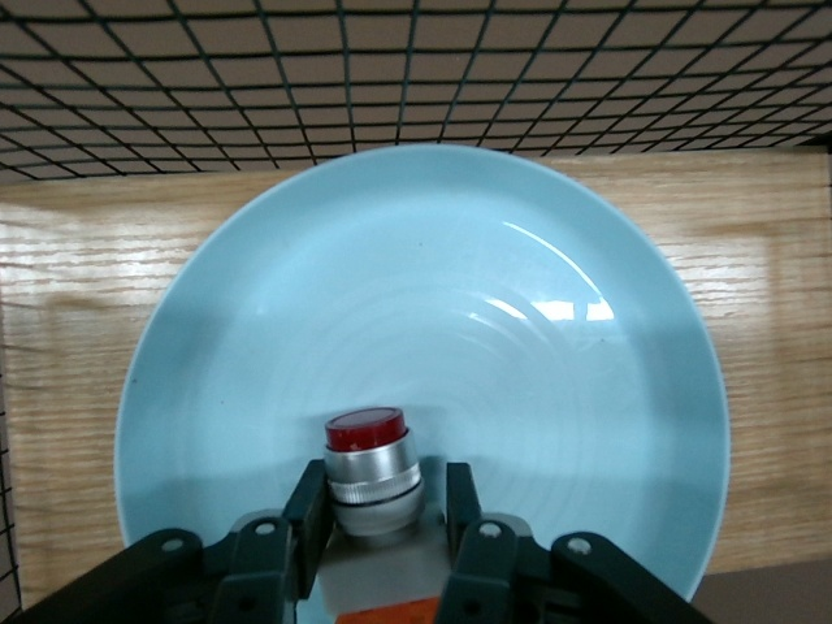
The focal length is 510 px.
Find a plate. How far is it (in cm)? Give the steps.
Location: (458, 286)
Opposite edges: (145, 330), (723, 385)
Size in the image = √((723 − 145)² + (385 − 330)²) = 581 px
Actual size ≈ 17.3 cm
Distance = focal length × actual size / size in the image = 510 × 17.3 / 581 = 15.2 cm
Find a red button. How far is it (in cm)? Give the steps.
Location: (362, 429)
Opposite edges: (326, 436), (404, 423)
Size in the image = √((404 − 326)² + (436 − 423)²) = 79 px
Actual size ≈ 2.3 cm
Distance = focal length × actual size / size in the image = 510 × 2.3 / 79 = 14.8 cm
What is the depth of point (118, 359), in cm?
15.8
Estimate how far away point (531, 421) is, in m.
0.168
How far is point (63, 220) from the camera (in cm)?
15.6
